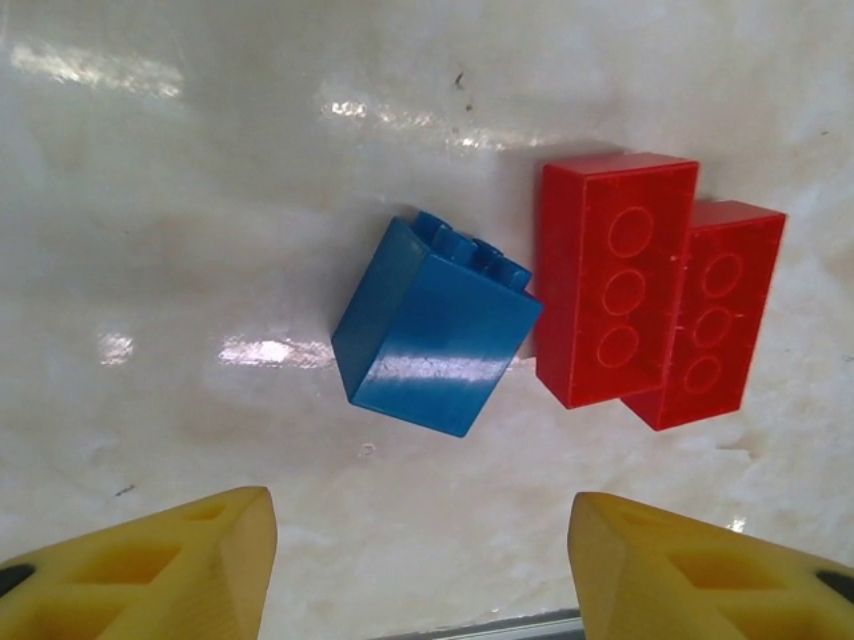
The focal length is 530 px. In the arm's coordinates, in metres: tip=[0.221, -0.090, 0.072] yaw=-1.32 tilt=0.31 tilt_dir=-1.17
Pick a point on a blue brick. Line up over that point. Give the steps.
Blue brick: at (434, 327)
Where the gripper would land: (382, 423)
Offset right in the picture ≈ 0.012 m
Offset up in the picture ≈ 0.023 m
Picture right, in the arm's axes = (cos(yaw), sin(yaw)) = (cos(-1.32), sin(-1.32)) = (0.248, -0.969)
Picture up, in the arm's axes = (-sin(yaw), cos(yaw)) = (0.969, 0.248)
Move = offset right × picture right + offset up × picture up = 0.012 × (0.248, -0.969) + 0.023 × (0.969, 0.248) = (0.025, -0.006) m
Goal = tip + move = (0.221, -0.090) + (0.025, -0.006) = (0.246, -0.096) m
Length of the move = √(0.025² + (-0.006)²) = 0.026 m
Lined up before the move (within 0.02 m)? 0.026 ≥ 0.02, so no
